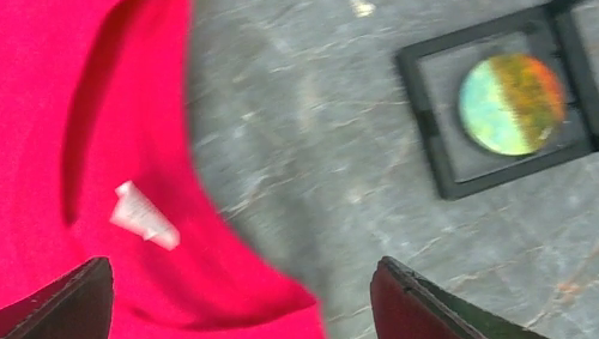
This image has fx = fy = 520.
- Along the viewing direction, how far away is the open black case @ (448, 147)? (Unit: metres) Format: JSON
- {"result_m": 0.236}
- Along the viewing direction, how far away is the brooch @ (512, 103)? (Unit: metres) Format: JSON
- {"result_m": 0.231}
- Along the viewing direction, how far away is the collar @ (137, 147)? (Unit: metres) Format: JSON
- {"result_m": 0.208}
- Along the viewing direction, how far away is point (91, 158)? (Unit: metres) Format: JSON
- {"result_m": 0.204}
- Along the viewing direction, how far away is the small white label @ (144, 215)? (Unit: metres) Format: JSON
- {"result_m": 0.205}
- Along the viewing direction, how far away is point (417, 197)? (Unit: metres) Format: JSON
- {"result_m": 0.237}
